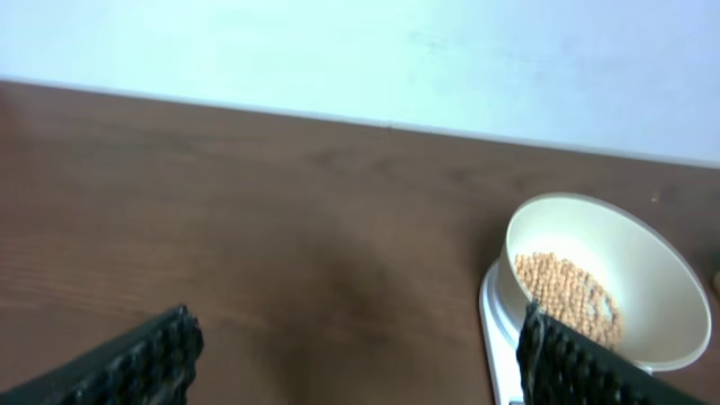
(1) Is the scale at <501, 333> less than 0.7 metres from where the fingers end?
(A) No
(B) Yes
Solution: B
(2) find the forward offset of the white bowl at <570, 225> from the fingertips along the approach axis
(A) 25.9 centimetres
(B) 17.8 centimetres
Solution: A
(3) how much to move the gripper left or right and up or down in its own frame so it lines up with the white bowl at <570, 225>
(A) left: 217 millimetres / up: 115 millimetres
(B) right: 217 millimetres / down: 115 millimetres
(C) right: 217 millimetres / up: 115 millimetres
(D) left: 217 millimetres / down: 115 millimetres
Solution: B
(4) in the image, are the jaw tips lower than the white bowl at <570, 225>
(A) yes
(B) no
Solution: A
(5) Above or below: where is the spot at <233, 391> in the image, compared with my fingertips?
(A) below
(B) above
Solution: A
